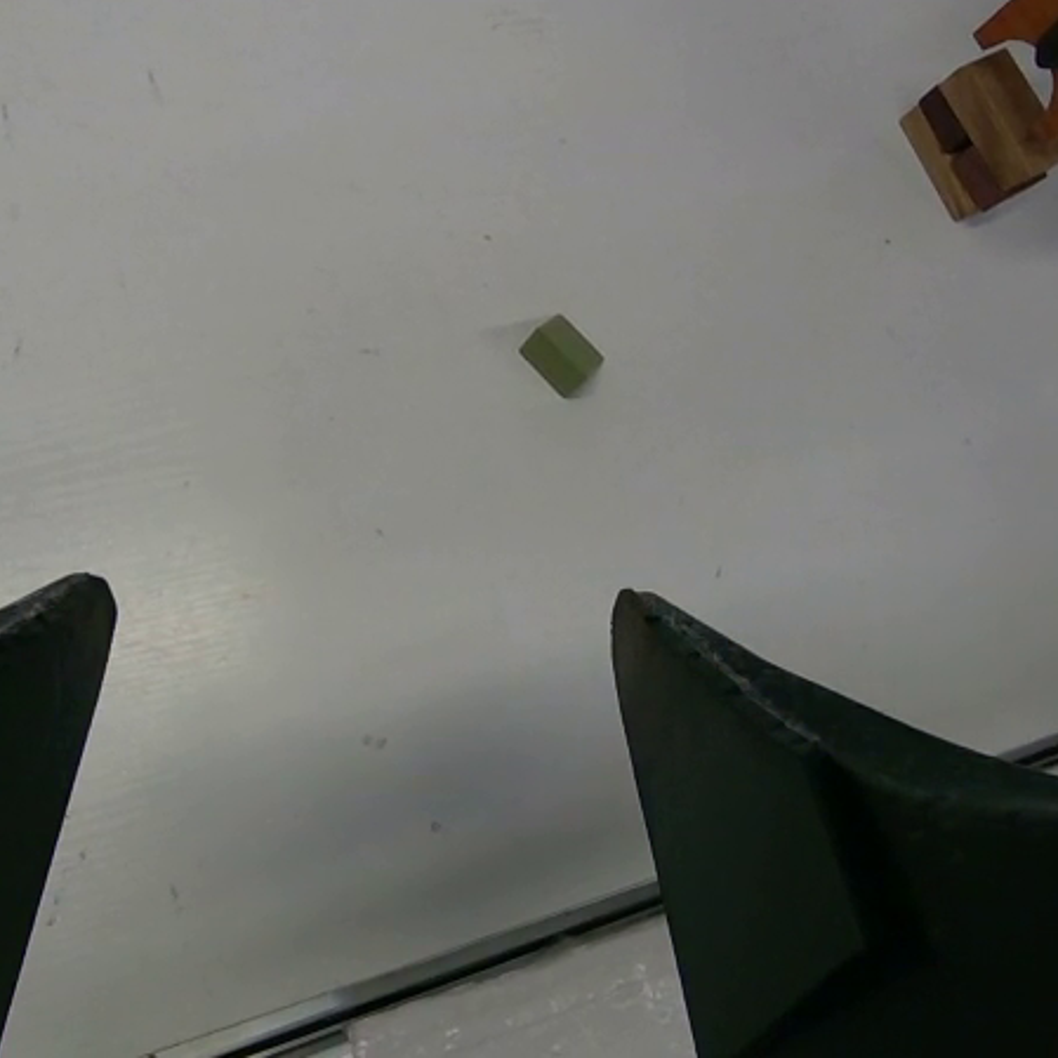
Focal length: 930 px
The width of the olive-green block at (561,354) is 3.2 centimetres.
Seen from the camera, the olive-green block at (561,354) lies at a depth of 39.8 centimetres.
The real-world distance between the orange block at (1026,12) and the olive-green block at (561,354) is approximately 24.3 centimetres.
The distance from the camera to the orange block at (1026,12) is 38.8 centimetres.
